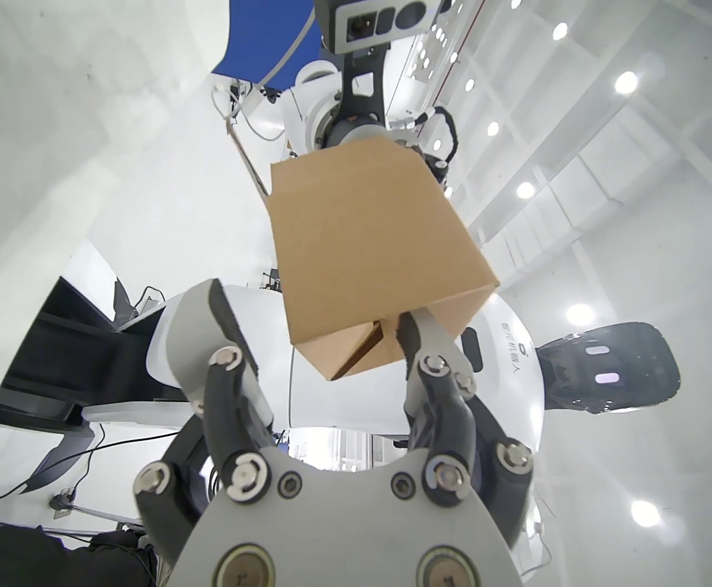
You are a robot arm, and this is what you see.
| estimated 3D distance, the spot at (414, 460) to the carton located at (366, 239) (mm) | 86 |
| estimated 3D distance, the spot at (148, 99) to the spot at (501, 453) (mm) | 401 |
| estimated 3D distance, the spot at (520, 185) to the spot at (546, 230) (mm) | 1165 |
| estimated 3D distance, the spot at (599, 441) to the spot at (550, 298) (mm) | 2217 |
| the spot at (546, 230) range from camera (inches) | 176.3 |
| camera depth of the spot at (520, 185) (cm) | 502.8 |
